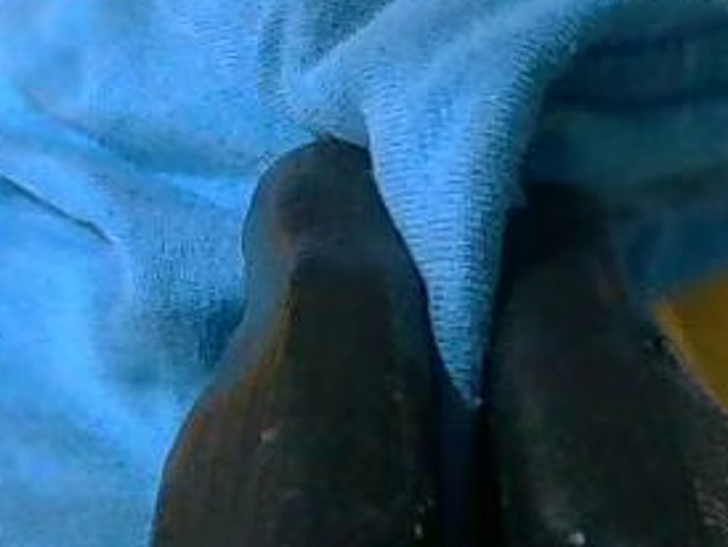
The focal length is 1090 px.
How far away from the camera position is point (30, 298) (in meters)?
0.145

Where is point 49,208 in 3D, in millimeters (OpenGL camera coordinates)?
(-44, 9, -151)

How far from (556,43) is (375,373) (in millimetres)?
28

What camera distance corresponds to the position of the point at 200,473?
6.5 centimetres

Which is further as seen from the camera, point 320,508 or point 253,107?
point 253,107

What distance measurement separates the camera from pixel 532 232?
7.4cm

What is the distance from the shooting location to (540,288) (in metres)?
0.070

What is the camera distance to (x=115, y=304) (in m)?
0.127

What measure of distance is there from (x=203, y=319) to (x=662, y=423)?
6.3 cm

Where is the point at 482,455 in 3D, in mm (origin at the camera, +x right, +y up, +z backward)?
(7, -11, -69)

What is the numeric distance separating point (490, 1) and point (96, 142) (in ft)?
0.234

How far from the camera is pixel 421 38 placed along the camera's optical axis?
0.265 ft

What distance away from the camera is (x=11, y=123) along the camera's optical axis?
15.3cm

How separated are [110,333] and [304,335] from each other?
2.50 inches

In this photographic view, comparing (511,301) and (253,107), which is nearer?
(511,301)

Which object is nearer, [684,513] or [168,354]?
[684,513]

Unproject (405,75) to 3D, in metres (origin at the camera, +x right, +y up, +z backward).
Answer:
(0.003, 0.014, -0.078)

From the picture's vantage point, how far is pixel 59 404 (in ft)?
0.430

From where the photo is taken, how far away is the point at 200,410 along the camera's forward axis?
0.068 metres

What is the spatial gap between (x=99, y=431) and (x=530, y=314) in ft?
0.231
